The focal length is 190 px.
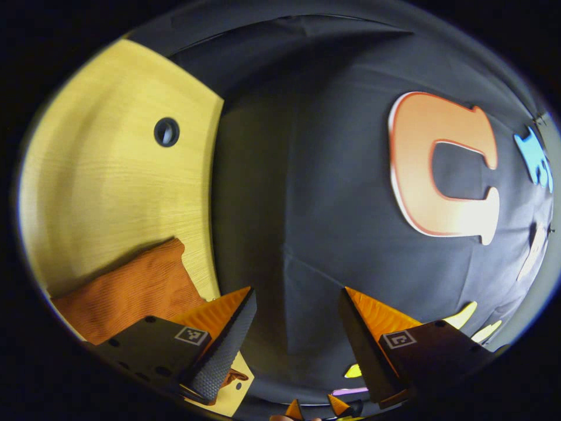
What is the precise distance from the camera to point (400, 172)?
8.26 inches

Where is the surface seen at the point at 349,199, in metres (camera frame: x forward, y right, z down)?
(0.232, 0.089, -0.017)

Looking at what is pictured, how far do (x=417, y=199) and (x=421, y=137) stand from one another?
4.29 inches

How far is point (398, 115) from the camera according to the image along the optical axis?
0.200m

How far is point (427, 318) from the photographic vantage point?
0.210 meters

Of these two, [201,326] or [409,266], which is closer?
[201,326]

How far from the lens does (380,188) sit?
0.220 m

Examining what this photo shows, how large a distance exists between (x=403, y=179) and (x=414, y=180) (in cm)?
1.8

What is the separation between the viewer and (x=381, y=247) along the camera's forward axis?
0.736 ft

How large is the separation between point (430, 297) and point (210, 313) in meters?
0.336

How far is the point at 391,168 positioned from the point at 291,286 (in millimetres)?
246

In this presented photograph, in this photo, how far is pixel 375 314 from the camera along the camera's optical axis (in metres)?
0.086

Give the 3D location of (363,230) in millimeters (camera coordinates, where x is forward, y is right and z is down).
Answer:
(230, 111, 29)

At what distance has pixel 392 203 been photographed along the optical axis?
0.218 metres

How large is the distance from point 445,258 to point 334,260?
0.192 meters

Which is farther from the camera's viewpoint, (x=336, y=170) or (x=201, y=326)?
(x=336, y=170)

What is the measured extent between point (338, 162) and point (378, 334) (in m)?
0.223

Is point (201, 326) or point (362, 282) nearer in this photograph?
point (201, 326)

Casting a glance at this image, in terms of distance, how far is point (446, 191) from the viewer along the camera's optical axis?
0.642 feet

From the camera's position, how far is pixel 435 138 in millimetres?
192

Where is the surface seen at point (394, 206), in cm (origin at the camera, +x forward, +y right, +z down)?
(21.7, 15.2, -0.7)
